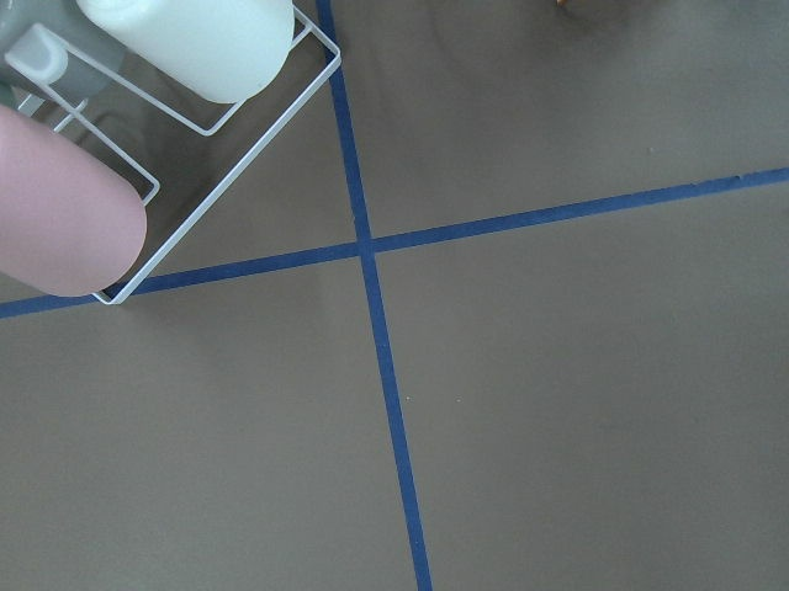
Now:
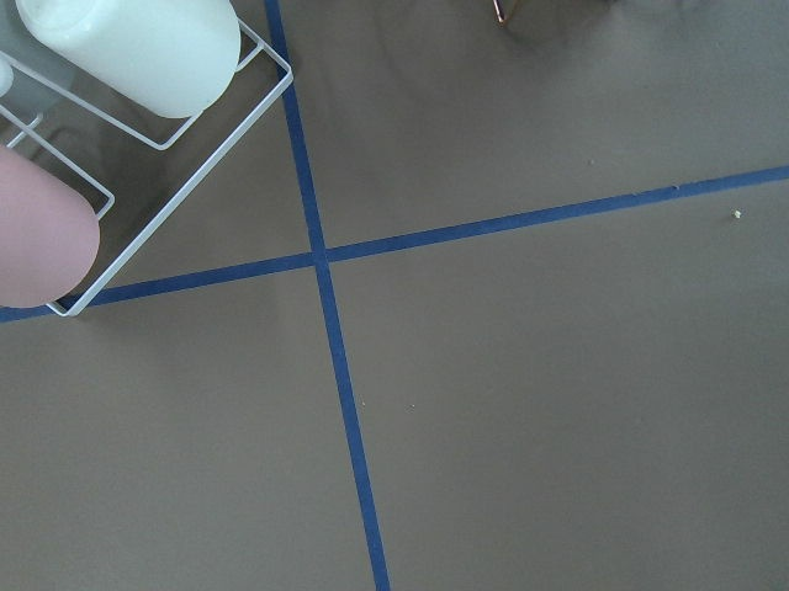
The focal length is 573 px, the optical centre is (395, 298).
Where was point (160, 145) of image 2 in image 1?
[206, 131]
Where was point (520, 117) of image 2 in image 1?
[576, 102]
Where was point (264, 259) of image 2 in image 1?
[309, 248]
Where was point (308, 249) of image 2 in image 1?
[354, 239]
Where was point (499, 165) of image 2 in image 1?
[553, 153]
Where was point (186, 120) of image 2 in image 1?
[234, 104]
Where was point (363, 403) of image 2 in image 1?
[407, 397]
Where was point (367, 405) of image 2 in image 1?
[412, 400]
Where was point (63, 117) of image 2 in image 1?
[111, 101]
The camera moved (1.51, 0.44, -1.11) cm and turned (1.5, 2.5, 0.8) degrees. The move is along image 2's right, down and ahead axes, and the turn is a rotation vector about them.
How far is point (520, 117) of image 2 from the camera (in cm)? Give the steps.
In image 1: (576, 102)
Lens distortion: small
Corrected for the turn = (576, 102) rotated by (-1.5, -2.5, -0.8) degrees = (545, 119)
Shift in x = 545 − 520 = 25 px
Pixels from centre = 545 − 395 = 150 px
Depth = (focal length × move right − pixels from centre × move ahead) ÷ shift = (573 × 1.51 − 150 × (-1.11)) ÷ 25 = (865.23 − (-166.5)) ÷ 25 = 1031.73 ÷ 25 = 41.3 cm
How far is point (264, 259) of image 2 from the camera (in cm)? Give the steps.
In image 1: (309, 248)
Lens distortion: small
Corrected for the turn = (309, 248) rotated by (-1.5, -2.5, -0.8) degrees = (283, 264)
Shift in x = 283 − 264 = 19 px
Pixels from centre = 283 − 395 = -112 px
Depth = (focal length × move right − pixels from centre × move ahead) ÷ shift = (573 × 1.51 − (-112) × (-1.11)) ÷ 19 = (865.23 − 124.32) ÷ 19 = 740.91 ÷ 19 = 39.0 cm
